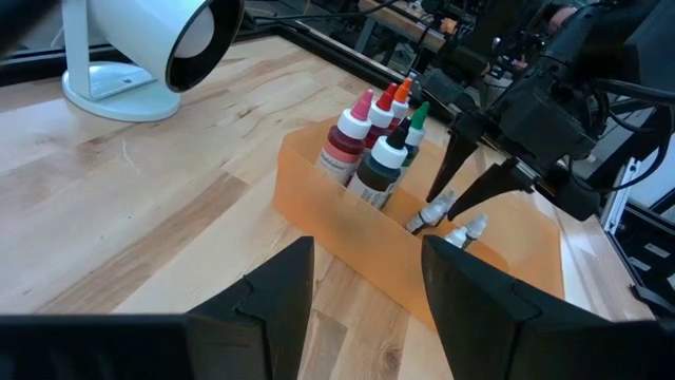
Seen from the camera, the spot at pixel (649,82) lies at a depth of 0.210 m.
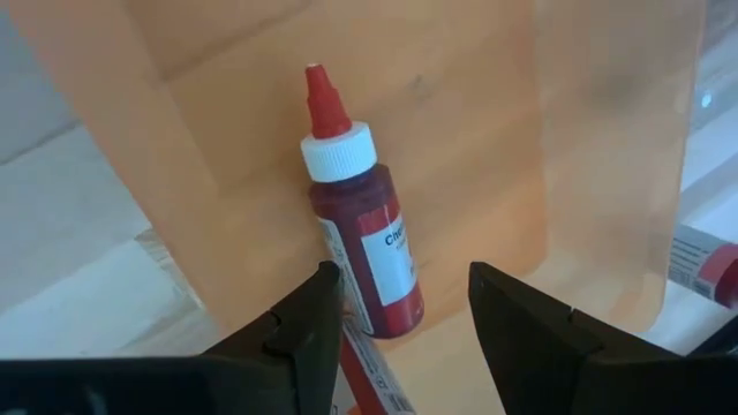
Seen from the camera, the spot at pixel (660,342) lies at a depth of 0.367 m.
